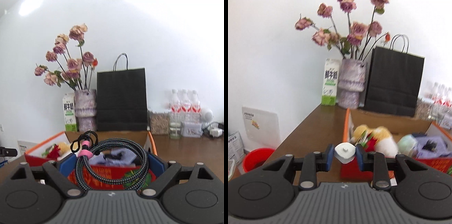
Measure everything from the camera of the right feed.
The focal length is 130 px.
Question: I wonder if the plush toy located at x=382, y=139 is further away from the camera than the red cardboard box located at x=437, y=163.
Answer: yes

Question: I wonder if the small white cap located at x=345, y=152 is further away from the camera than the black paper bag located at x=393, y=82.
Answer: no

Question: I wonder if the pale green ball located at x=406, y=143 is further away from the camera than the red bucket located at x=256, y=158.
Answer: no

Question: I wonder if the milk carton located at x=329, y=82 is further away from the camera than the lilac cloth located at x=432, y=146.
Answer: yes

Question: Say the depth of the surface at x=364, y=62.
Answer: 55.4cm

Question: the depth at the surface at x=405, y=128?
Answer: 41.6cm

